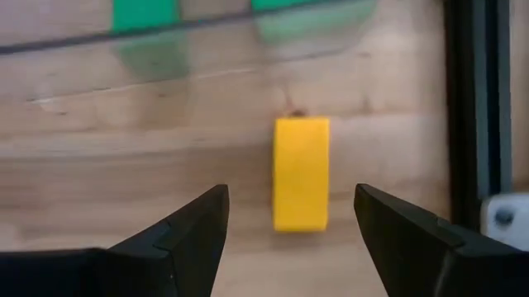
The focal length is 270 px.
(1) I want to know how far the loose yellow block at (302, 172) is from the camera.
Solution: 0.143 meters
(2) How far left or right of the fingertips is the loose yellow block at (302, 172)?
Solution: 0.006 meters to the right
